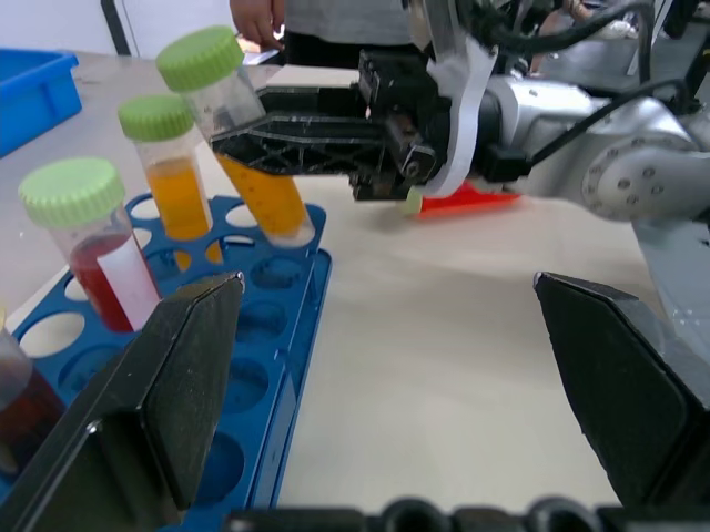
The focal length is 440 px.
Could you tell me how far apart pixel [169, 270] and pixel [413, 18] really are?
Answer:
18.8 cm
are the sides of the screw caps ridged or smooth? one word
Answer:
ridged
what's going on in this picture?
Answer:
a robot arm's black gripper is holding a capped tube of orange liquid at a blue rack with other tubes, while a person stands in the background.
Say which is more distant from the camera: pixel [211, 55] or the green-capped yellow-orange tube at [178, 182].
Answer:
the green-capped yellow-orange tube at [178, 182]
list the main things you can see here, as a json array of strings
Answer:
["robot arm", "black gripper jaws", "blue tube rack", "capped tubes with orange liquid", "tubes with dark red liquid", "blue bin", "red object", "table", "person"]
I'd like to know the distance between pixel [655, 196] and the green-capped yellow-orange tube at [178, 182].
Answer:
25.6 cm
